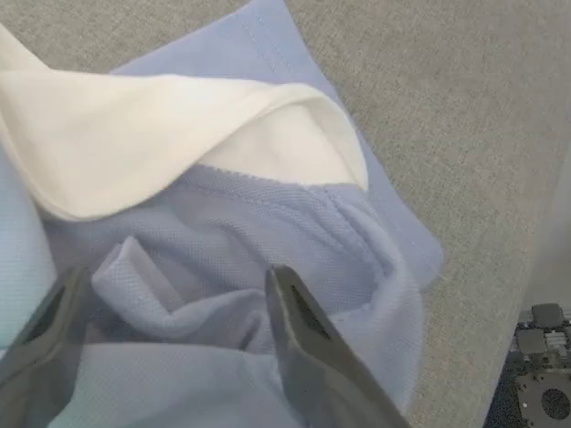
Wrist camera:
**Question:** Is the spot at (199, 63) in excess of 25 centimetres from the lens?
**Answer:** No

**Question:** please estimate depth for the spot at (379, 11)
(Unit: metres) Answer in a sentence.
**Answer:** The z-distance from the camera to the spot at (379, 11) is 0.248 metres.

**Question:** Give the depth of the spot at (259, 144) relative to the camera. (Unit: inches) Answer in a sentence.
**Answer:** The camera sees the spot at (259, 144) at a depth of 6.2 inches.

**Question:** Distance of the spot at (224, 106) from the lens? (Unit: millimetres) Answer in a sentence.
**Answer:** The distance between the lens and the spot at (224, 106) is 152 millimetres.

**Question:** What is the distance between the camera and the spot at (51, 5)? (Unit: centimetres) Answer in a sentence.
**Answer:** In camera coordinates, the spot at (51, 5) has a depth of 20.3 centimetres.

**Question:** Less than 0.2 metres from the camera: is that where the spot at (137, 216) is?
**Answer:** Yes

